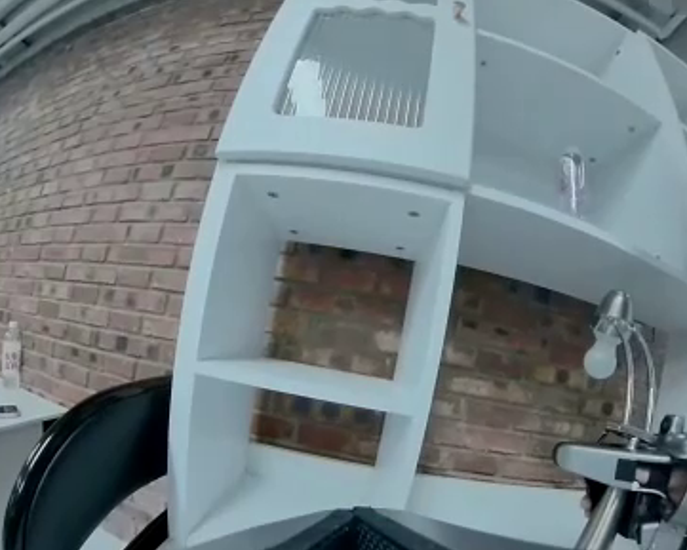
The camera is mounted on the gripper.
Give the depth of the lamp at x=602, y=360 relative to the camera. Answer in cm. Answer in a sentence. The lamp at x=602, y=360 has a depth from the camera of 31.1 cm.
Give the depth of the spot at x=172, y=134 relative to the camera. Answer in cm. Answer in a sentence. The spot at x=172, y=134 has a depth from the camera of 75.5 cm.
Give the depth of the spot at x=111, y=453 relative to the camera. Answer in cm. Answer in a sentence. The spot at x=111, y=453 has a depth from the camera of 20.7 cm.
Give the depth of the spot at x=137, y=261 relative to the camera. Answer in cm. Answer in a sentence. The spot at x=137, y=261 has a depth from the camera of 66.5 cm.
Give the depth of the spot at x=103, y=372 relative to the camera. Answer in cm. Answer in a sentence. The spot at x=103, y=372 has a depth from the camera of 60.0 cm.
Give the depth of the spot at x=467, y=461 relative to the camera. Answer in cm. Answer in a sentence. The spot at x=467, y=461 has a depth from the camera of 50.6 cm.
